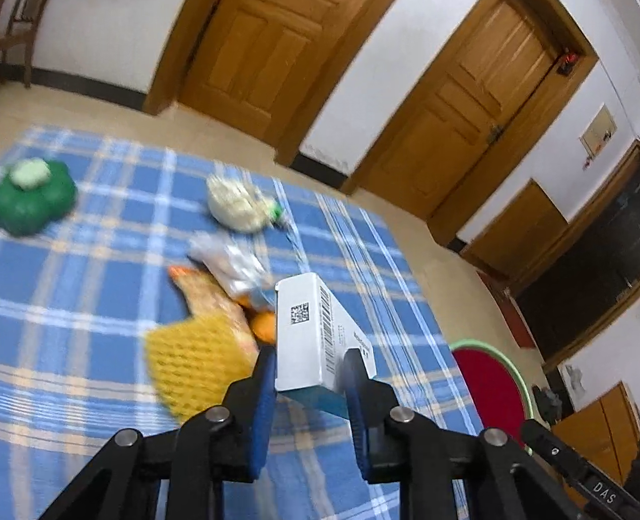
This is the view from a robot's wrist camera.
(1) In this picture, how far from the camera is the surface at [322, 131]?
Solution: 1.66 metres
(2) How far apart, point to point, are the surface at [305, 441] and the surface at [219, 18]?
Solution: 2.10 metres
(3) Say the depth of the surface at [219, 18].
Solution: 1.39 metres
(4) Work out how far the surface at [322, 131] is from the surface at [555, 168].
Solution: 1.77 metres
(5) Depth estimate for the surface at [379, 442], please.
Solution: 0.07 metres
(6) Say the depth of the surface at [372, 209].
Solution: 2.01 metres
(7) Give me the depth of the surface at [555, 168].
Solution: 1.78 metres
